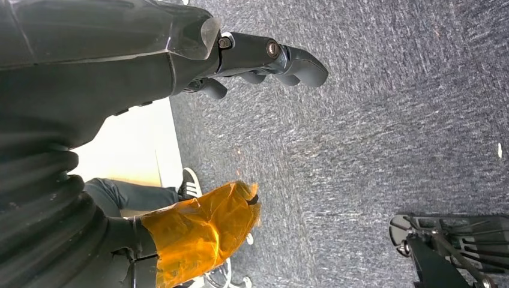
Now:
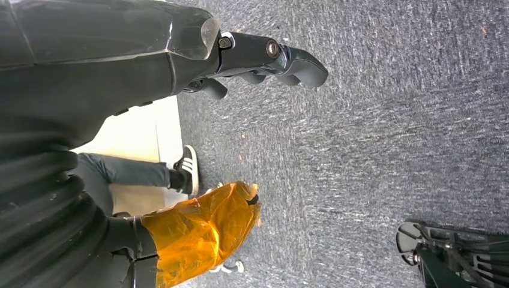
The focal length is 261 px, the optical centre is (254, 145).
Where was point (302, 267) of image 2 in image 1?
[306, 274]
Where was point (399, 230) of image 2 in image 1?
[391, 223]
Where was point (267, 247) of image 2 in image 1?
[272, 258]
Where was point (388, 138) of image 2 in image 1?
[370, 138]
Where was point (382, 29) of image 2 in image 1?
[351, 40]
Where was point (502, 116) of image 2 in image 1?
[464, 106]
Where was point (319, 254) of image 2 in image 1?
[321, 258]
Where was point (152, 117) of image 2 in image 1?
[152, 144]
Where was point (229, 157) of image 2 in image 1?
[228, 174]
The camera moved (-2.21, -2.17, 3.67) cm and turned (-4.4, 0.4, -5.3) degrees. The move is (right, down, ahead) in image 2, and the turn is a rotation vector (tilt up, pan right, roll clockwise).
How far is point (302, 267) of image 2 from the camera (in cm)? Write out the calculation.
In image 1: (306, 274)
Lens distortion: small
Corrected for the turn = (306, 274) rotated by (4.4, -0.4, 5.3) degrees = (292, 254)
Parallax in y = 254 − 267 = -13 px
Pixels from centre = 254 − 145 = 109 px
Depth = (focal length × move down − pixels from centre × move ahead) / parallax = (261 × (-2.17) − 109 × 3.67) / (-13) = (-566.37 − 400.03) / (-13) = -966.4 / (-13) = 74.3 cm
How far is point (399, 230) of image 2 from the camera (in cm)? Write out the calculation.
In image 1: (391, 223)
Lens distortion: small
Corrected for the turn = (391, 223) rotated by (4.4, -0.4, 5.3) degrees = (379, 213)
Parallax in x = 379 − 399 = -20 px
Pixels from centre = 379 − 254 = 125 px
Depth = (focal length × move right − pixels from centre × move ahead) / parallax = (261 × (-2.21) − 125 × 3.67) / (-20) = (-576.81 − 458.75) / (-20) = -1035.56 / (-20) = 51.8 cm
